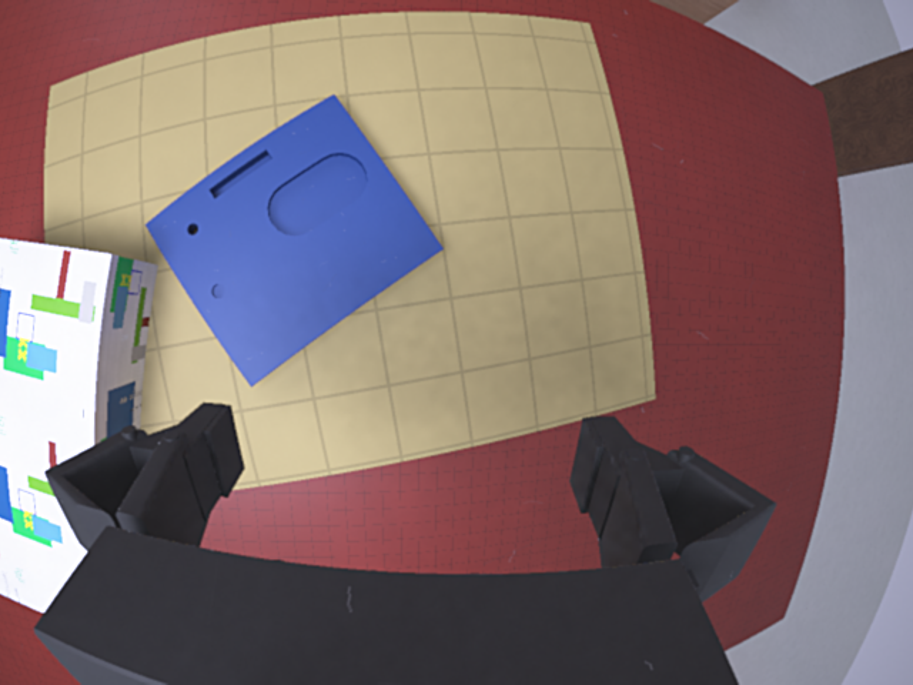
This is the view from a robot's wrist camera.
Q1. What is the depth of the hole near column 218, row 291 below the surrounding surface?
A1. ~3 mm.

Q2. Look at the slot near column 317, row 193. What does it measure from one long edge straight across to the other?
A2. ~36 mm.

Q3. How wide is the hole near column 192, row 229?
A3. ~8 mm.

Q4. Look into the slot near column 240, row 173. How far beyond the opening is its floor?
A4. ~11 mm.

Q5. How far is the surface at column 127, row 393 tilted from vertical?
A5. ~0°.

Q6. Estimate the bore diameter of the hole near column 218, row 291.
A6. ~9 mm.

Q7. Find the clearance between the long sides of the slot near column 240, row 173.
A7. ~8 mm.

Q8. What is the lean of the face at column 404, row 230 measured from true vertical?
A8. ~90°.

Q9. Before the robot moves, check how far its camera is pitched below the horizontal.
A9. ~75°.

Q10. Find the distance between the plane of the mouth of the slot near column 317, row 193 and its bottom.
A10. ~6 mm.

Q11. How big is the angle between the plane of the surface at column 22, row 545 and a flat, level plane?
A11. ~0°.

